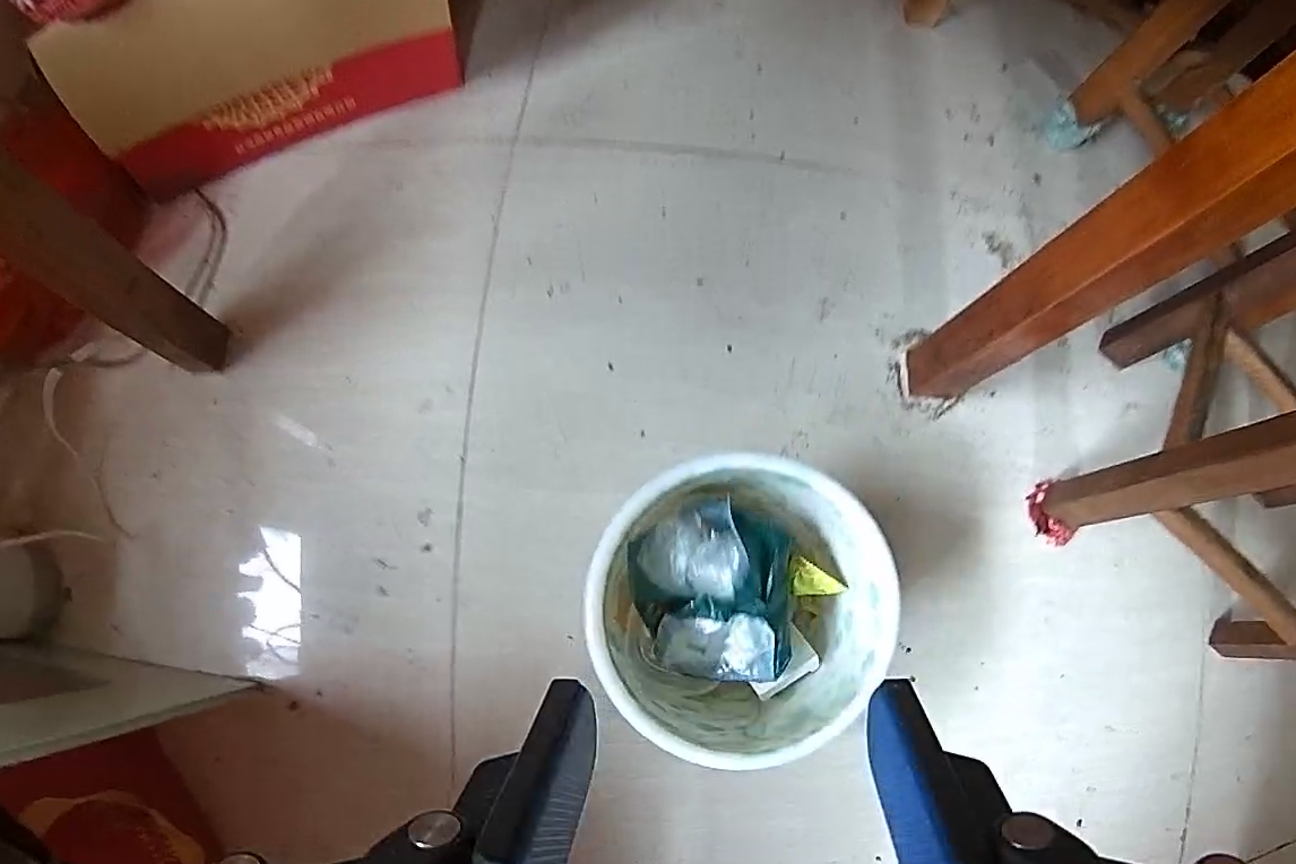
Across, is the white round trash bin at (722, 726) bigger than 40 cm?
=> No.
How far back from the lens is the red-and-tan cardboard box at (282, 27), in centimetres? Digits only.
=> 36.1
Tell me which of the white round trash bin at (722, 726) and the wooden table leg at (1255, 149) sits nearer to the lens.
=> wooden table leg
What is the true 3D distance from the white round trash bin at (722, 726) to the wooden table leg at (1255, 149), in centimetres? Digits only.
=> 41.6
